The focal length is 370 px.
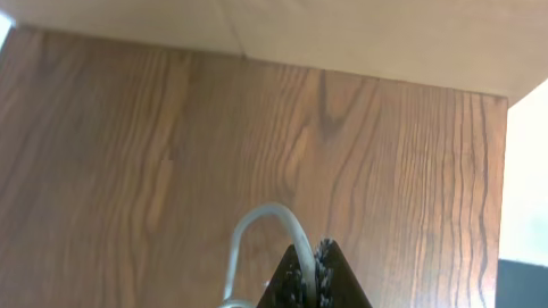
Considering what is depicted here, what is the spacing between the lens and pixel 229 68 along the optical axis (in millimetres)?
571

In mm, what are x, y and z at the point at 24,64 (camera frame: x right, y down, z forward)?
(-407, -148, 632)

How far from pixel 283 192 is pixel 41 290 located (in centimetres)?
35.7

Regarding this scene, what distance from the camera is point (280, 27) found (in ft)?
1.522

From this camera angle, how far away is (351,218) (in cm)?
48.7

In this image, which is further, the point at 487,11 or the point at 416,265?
the point at 416,265

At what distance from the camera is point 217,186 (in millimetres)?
528

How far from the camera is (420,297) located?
45.0 cm

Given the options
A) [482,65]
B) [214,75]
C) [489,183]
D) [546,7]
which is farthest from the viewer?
[214,75]

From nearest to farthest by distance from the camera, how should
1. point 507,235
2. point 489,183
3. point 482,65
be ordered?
point 482,65, point 489,183, point 507,235

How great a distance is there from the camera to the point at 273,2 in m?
0.415

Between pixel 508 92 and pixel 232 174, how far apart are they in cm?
40.4

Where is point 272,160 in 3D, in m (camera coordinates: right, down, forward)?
(-0.001, 0.009, 0.524)

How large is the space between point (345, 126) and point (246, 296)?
263mm

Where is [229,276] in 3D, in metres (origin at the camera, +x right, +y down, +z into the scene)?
(-0.058, 0.161, 0.495)

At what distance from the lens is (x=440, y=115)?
50.1 cm

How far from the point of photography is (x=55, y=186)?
1.861 feet

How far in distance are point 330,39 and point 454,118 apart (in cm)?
20.8

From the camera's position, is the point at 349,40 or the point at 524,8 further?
the point at 349,40

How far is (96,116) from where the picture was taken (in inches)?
23.09

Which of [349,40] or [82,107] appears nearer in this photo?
[349,40]

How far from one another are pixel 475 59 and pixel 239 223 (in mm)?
367

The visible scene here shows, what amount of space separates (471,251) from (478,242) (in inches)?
0.59
